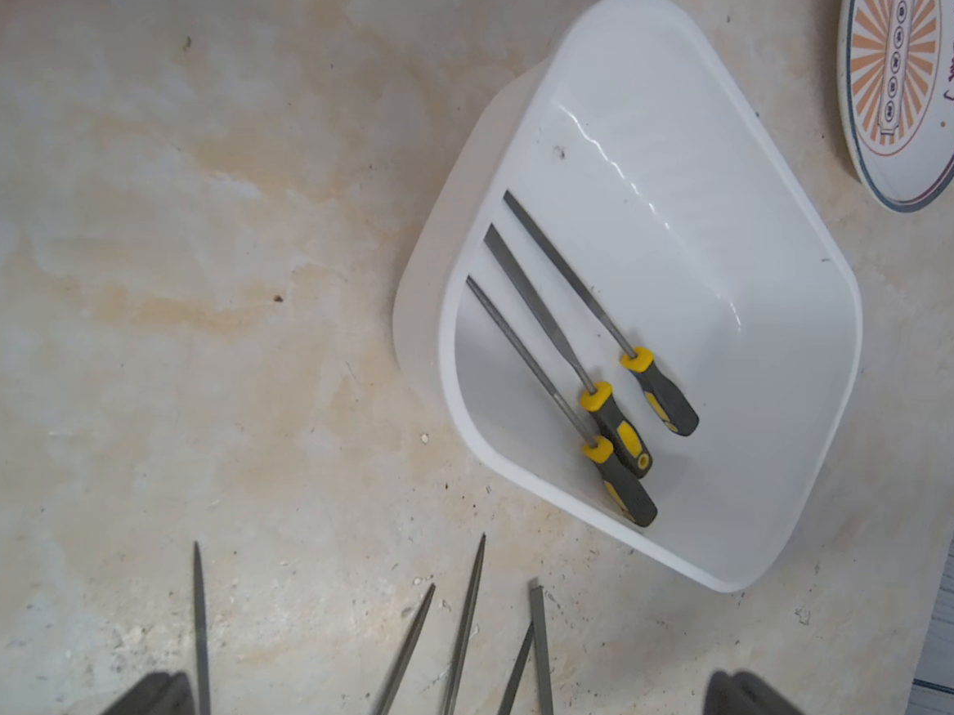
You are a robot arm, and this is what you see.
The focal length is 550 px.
- tool tip to the white storage box seen at (x=690, y=112): 8.6 inches
